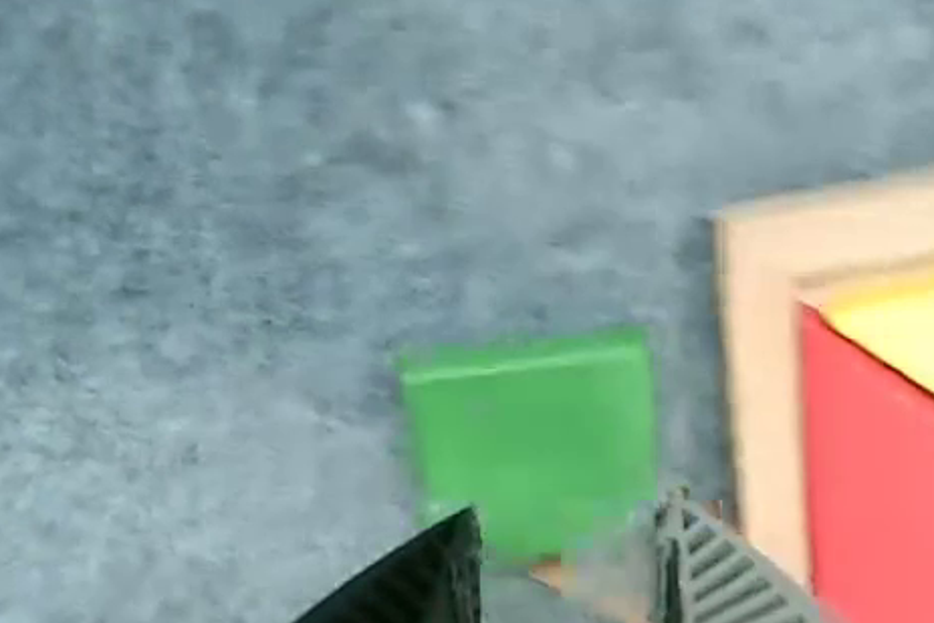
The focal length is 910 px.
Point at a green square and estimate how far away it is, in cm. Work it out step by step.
Pixel: (529, 436)
Edge pixels: (412, 461), (659, 437)
Apparent size = sqrt((659 - 412)^2 + (461 - 437)^2) = 248 px
Physical size: about 3.7 cm
Distance = focal length * physical size / apparent size = 910 * 3.7 / 248 = 13.6 cm
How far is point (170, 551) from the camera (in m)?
0.15
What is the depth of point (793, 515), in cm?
13.7
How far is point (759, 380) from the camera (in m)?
0.13
